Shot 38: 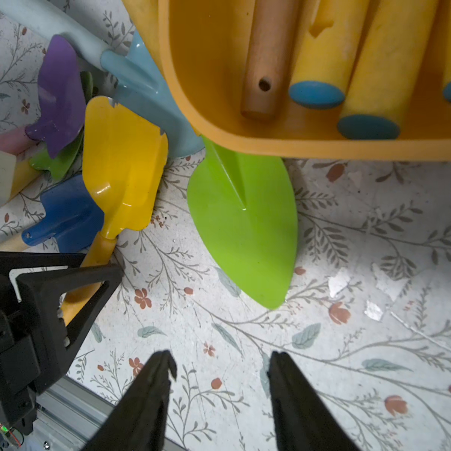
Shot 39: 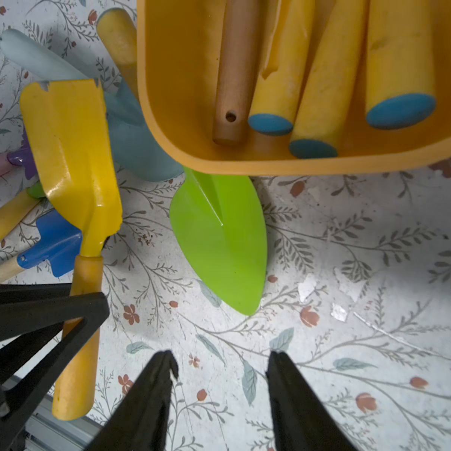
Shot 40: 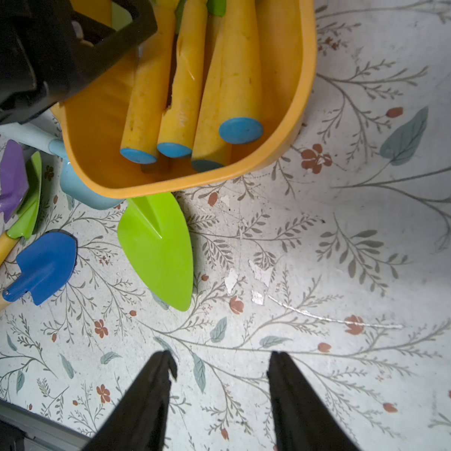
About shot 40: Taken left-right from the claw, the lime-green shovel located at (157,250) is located 2.3 in left.
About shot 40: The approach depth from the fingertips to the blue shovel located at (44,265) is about 6.7 in.
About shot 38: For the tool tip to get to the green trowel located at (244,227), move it 0.5 in right, 0.3 in up and 3.5 in forward.
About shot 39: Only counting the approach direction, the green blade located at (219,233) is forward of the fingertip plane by 4.0 in.
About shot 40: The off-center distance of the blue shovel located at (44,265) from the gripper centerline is 7.9 in left.
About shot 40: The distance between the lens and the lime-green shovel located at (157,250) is 8.9 in.
